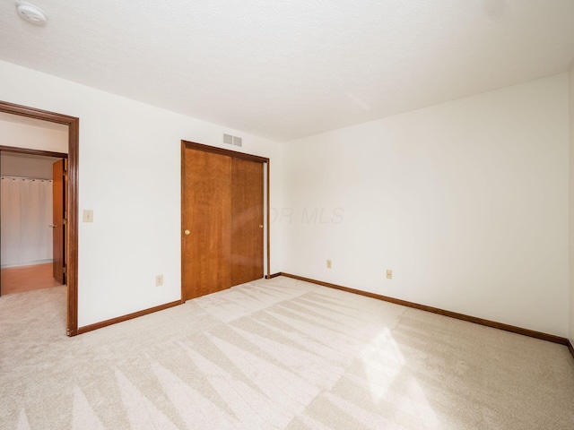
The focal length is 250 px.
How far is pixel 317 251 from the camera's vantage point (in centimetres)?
409

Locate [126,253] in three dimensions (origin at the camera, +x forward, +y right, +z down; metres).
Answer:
(2.73, -1.79, 0.42)

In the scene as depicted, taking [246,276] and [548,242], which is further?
[246,276]

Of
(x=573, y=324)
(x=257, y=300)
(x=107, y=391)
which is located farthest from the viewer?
(x=257, y=300)

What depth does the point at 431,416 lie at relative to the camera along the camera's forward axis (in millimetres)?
1454

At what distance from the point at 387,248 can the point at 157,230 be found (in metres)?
2.96

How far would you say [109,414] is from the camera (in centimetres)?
145

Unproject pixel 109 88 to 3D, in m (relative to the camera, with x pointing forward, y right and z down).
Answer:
(2.52, -1.82, -1.30)

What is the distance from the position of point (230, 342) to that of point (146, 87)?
2631 mm

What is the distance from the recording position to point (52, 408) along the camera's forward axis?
150 cm

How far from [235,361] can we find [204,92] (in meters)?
2.59

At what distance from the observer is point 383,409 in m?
1.50

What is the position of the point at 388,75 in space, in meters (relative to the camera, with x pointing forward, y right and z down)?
(2.26, 0.94, -1.28)

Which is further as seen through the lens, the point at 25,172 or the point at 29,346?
the point at 25,172

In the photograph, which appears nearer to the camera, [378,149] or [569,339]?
[569,339]

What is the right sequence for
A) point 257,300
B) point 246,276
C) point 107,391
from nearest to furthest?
point 107,391
point 257,300
point 246,276

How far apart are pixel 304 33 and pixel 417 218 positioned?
2397mm

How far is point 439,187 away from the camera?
288cm

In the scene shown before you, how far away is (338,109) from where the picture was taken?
9.95 feet

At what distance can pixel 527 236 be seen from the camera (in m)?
2.41

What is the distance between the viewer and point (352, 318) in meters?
2.77

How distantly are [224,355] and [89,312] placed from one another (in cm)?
156

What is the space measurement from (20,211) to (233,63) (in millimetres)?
6590
